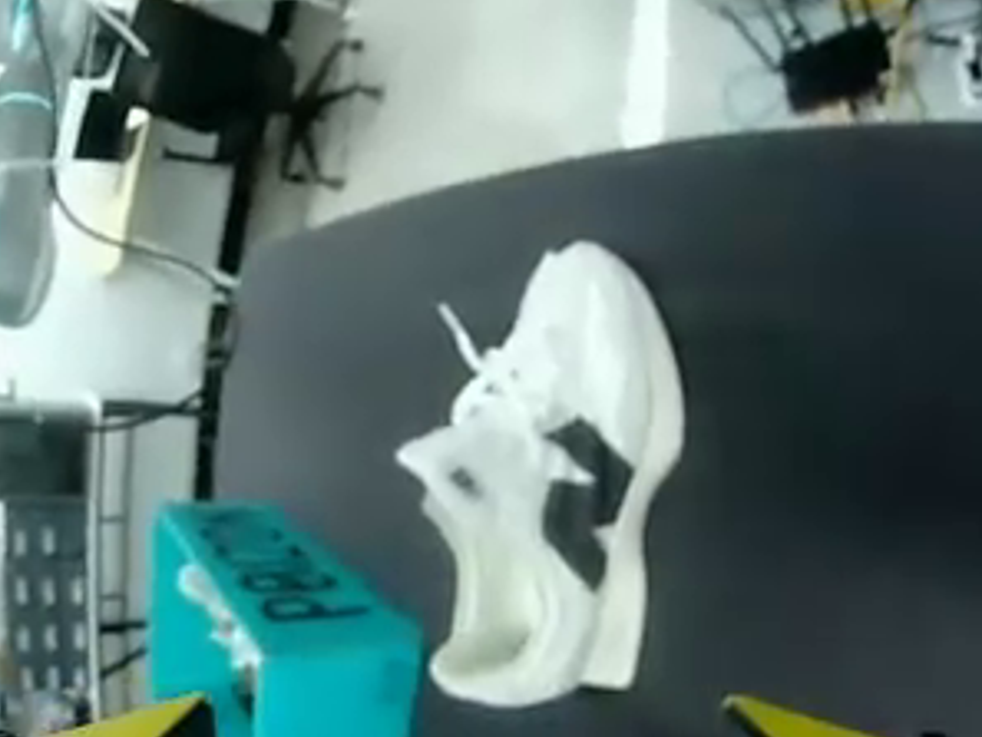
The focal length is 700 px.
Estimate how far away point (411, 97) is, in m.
2.15
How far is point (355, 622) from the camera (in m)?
0.60
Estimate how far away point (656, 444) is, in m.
0.41
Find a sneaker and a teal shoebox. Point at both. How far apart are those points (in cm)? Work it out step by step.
Sneaker: pixel (553, 451), depth ≈ 38.8 cm
Teal shoebox: pixel (305, 665), depth ≈ 53.5 cm
Difference in the image plane ≈ 25.2 cm
Depth difference = 53.5 - 38.8 = 14.7 cm
Straight-line distance = √(difference in the image plane² + depth difference²) = √(25.2² + 14.7²) = 29.2 cm
